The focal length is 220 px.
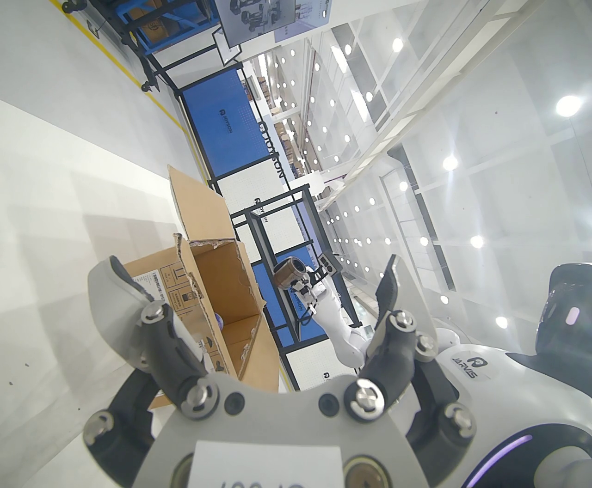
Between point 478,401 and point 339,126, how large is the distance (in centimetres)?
620.8

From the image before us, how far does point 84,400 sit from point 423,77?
201.17 inches

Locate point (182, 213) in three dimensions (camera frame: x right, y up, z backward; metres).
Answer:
(-0.151, 0.052, -0.333)

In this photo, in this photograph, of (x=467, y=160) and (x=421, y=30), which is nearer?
(x=421, y=30)

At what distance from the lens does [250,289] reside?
60.7 cm

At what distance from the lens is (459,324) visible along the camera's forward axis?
4.83 m

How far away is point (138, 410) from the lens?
7.5cm

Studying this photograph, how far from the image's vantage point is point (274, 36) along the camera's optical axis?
9.686ft

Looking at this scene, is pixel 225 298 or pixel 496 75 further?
pixel 496 75

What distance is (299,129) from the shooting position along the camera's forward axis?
5.64 meters

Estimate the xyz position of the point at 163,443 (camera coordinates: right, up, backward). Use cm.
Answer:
(-3.1, -5.1, -5.4)

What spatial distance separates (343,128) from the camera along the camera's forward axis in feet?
17.88

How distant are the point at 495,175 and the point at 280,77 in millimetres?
4758

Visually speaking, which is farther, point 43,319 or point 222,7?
point 222,7

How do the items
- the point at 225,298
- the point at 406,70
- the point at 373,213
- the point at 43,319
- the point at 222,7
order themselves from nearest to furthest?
1. the point at 43,319
2. the point at 225,298
3. the point at 222,7
4. the point at 406,70
5. the point at 373,213

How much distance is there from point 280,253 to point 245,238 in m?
0.60

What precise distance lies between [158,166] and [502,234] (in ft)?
17.38

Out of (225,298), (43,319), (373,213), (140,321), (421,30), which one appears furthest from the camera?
(373,213)

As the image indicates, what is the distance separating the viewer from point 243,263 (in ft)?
1.98

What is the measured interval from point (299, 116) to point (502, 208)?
15.499ft

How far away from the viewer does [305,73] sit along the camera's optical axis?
4784 mm

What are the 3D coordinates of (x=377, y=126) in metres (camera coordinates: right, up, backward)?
(2.021, 2.602, -4.648)

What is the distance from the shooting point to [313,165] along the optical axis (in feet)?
19.25
